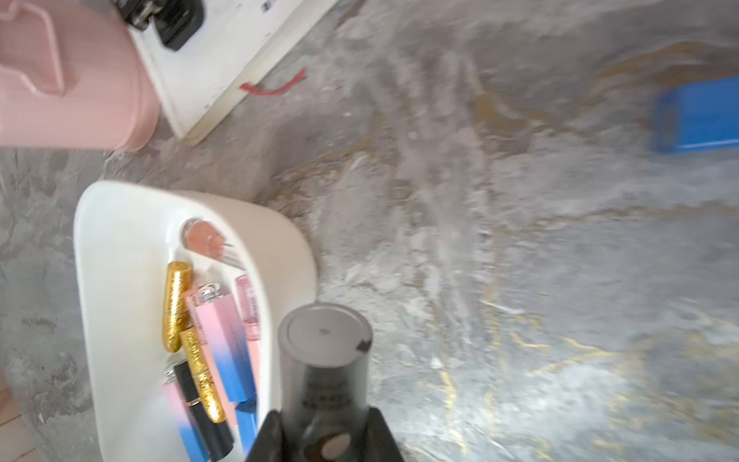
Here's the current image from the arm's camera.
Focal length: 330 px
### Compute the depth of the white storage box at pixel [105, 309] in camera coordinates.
Close to 21.1 cm.

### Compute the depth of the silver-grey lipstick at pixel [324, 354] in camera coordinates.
Close to 7.0 cm.

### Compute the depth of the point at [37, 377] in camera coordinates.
Close to 43.9 cm.

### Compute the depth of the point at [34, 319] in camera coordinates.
Close to 40.6 cm.

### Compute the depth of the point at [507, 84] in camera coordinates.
Close to 14.8 cm.

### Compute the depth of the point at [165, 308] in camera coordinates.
Close to 23.6 cm.

